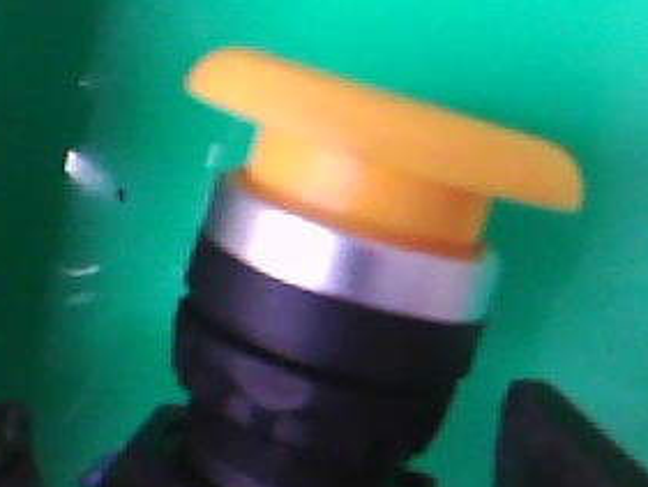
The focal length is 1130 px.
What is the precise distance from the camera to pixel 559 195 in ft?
0.343

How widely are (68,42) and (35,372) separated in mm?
43

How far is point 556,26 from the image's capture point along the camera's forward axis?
0.487 feet

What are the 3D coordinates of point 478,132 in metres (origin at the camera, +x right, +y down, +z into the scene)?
(0.013, -0.010, 0.099)

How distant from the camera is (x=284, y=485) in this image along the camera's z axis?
98 mm

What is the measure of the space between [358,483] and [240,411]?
1.2cm

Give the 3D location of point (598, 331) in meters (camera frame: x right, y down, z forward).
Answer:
(0.036, 0.011, 0.154)

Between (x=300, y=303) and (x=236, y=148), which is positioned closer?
(x=300, y=303)

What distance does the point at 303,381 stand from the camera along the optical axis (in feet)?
0.316

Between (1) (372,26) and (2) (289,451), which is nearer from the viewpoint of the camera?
(2) (289,451)

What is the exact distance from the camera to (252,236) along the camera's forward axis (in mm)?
98

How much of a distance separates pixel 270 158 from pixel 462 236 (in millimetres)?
19

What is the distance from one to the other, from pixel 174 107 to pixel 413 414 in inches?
2.43

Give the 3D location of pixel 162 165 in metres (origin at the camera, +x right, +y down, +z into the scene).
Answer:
(-0.021, -0.010, 0.146)

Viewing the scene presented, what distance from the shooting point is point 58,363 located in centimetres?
14.7

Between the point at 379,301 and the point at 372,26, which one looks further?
the point at 372,26

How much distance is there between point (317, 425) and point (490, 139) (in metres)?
0.029

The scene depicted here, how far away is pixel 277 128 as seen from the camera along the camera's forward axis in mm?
101

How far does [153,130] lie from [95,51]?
12 mm

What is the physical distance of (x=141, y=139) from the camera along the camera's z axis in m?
0.145

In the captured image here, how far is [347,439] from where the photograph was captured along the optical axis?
97 mm
